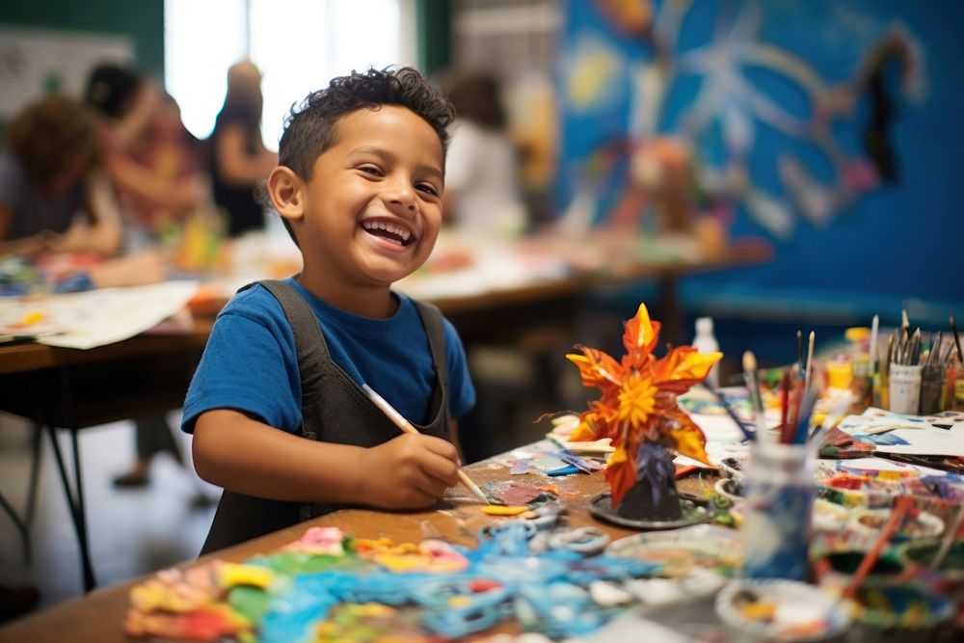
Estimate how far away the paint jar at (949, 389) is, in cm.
167.7
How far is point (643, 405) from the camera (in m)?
1.072
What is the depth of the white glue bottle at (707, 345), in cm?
182.9
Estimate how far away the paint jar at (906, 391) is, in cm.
163.0
